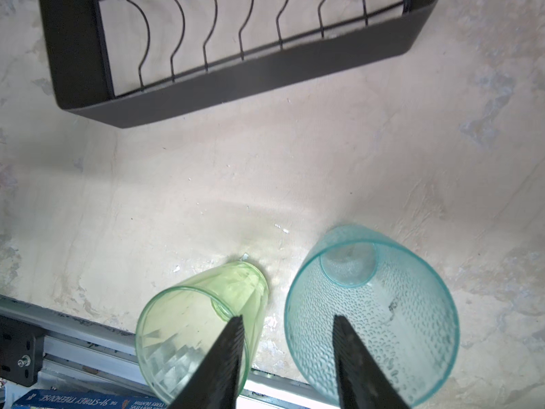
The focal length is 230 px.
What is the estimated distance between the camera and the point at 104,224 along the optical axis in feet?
0.94

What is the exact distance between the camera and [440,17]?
186 mm

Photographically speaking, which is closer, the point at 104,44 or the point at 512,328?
the point at 512,328

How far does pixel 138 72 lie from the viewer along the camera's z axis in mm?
261

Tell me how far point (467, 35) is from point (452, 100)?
0.165 ft

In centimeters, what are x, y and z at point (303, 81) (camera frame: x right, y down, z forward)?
(3.0, -11.0, 21.8)

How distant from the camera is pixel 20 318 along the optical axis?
329mm

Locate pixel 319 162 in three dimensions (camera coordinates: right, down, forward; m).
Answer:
(0.046, -0.038, 0.220)

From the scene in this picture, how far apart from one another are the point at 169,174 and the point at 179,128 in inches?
1.89

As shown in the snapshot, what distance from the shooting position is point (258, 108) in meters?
0.23

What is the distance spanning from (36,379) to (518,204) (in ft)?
1.89

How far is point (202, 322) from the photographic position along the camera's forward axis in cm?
22.8

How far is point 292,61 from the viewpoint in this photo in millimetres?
174

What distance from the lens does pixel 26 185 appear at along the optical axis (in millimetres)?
314

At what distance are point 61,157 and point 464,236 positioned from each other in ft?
1.47

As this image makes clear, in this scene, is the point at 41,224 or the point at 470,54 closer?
the point at 470,54

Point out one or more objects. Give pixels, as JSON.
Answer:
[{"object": "teal tumbler", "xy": [406, 319]}]
